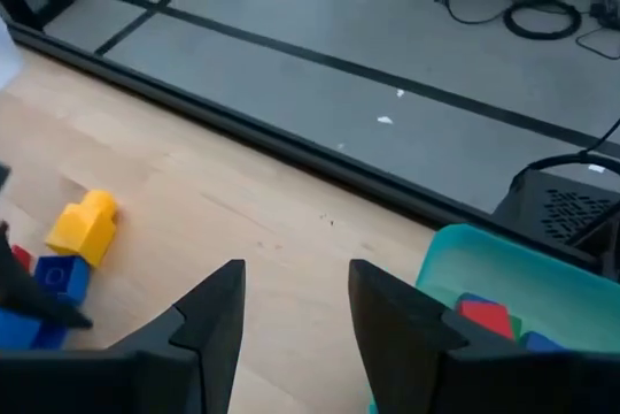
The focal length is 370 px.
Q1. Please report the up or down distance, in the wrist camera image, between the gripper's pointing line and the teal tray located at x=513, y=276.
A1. Down: 6.5cm

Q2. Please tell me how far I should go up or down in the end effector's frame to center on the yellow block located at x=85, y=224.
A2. Down: 5.5cm

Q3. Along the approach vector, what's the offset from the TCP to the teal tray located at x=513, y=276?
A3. ~10.5cm

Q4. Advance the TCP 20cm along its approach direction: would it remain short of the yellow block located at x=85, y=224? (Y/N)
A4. N

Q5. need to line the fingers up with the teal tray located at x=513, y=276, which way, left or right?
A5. Right

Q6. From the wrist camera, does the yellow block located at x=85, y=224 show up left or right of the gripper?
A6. Left

